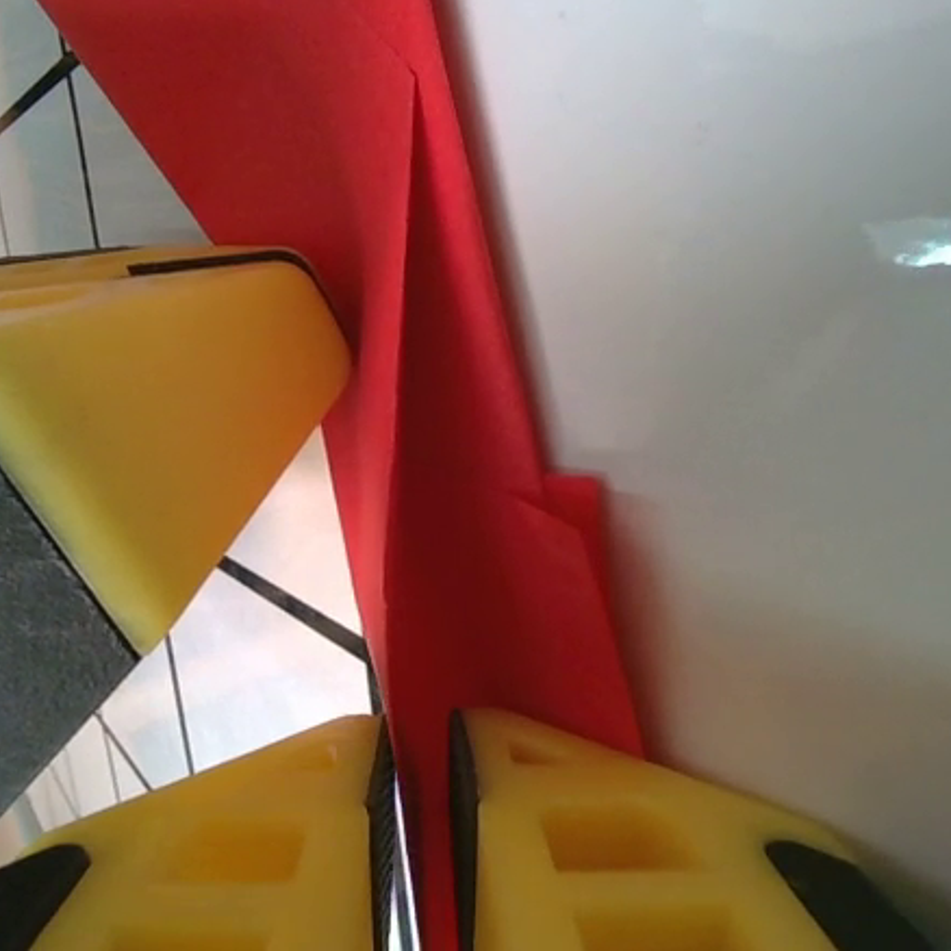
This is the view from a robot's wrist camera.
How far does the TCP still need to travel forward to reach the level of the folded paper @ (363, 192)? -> ~2.5 cm
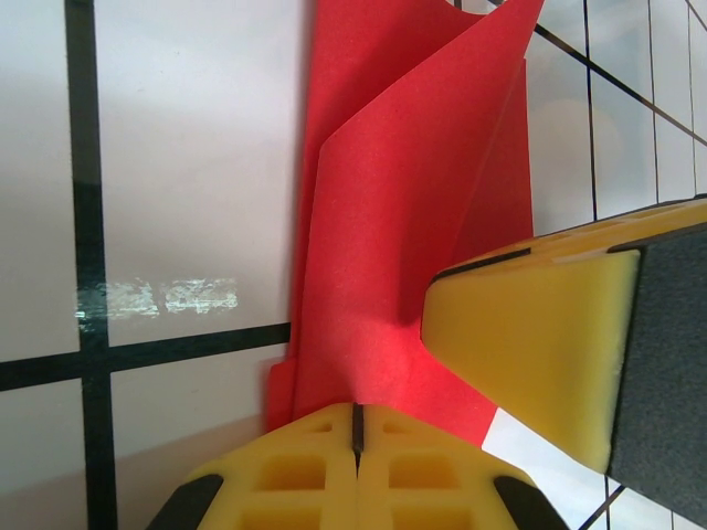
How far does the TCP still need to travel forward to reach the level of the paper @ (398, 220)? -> ~2.3 cm
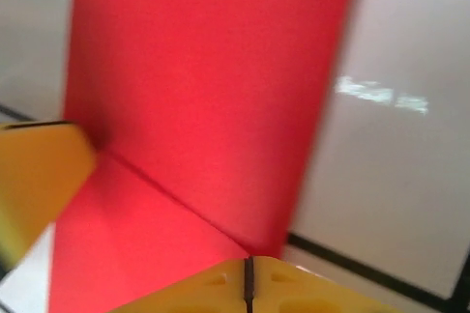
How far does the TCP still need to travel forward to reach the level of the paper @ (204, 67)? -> ~3.6 cm
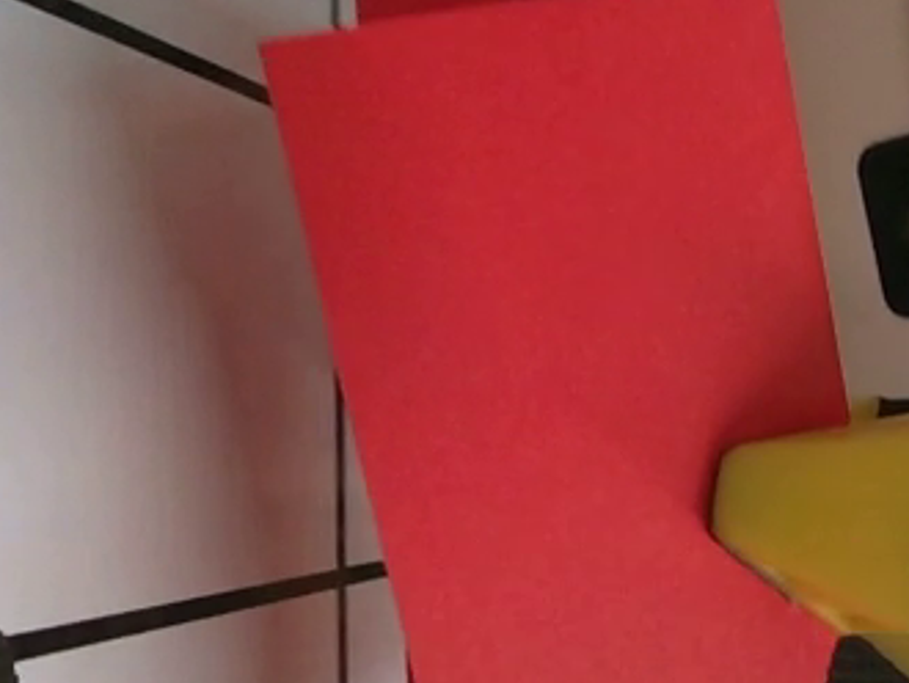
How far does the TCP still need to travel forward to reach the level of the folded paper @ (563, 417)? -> ~7.3 cm
